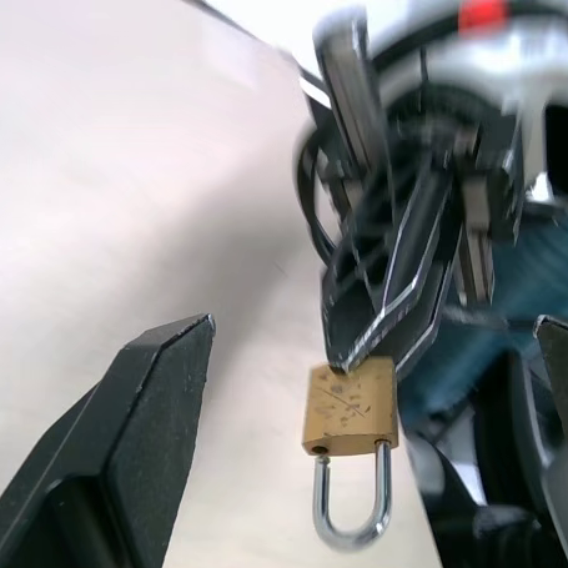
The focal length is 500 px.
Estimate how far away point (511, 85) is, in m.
0.146
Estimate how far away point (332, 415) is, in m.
0.119
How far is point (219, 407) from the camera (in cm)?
24.7
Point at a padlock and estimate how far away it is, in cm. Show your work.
Location: (352, 418)
Opposite edges: (311, 454), (390, 454)
Apparent size = 390 - 311 = 79 px
True size ≈ 1.9 cm
Distance from the camera = focal length · true size / apparent size = 500 · 1.9 / 79 = 12.0 cm
